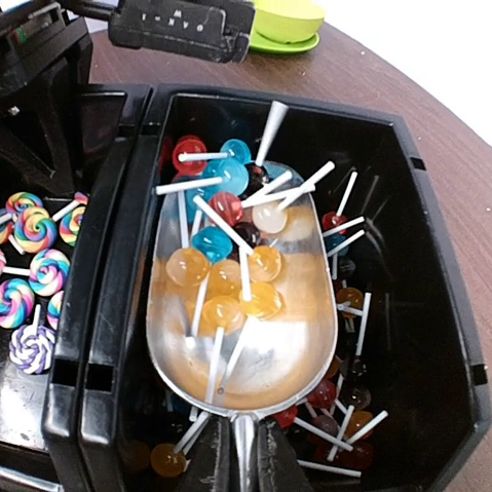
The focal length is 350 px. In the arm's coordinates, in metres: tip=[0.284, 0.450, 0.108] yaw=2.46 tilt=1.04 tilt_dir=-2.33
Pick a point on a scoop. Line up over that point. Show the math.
Scoop: at (287, 354)
Spot straight below the gripper: (243, 430)
Gap right in the image ≈ 0.014 m
Gap up in the image ≈ 0.024 m
Image right, in the arm's axes = (cos(yaw), sin(yaw)) = (cos(2.46), sin(2.46)) = (-0.777, 0.630)
Image up, in the arm's axes = (-sin(yaw), cos(yaw)) = (-0.630, -0.777)
Move = gap right × image right + gap up × image up = 0.014 × (-0.777, 0.630) + 0.024 × (-0.630, -0.777) = (-0.026, -0.010) m
Target = tip + move = (0.284, 0.450) + (-0.026, -0.010) = (0.258, 0.440) m
Length of the move = √((-0.026)² + (-0.010)²) = 0.028 m
Lined up to begin with (within 0.02 m)? 0.028 ≥ 0.02, so no
